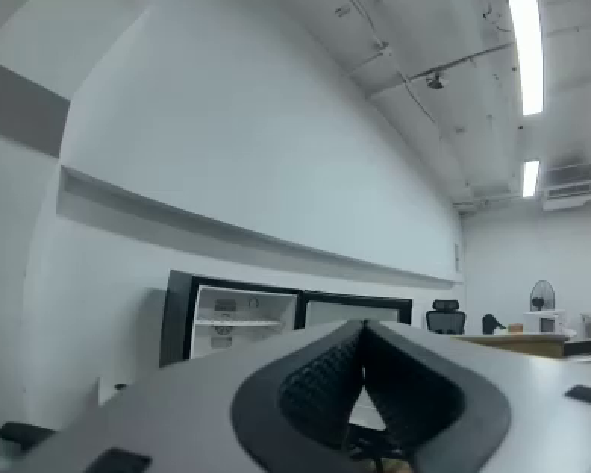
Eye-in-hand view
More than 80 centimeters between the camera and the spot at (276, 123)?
Yes

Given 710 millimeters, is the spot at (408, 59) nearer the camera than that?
No

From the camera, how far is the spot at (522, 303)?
Approximately 283.5 centimeters

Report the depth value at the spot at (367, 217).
Approximately 172.2 centimeters

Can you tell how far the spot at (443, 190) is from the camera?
Approximately 323.7 centimeters

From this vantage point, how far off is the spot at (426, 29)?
Approximately 118.6 centimeters

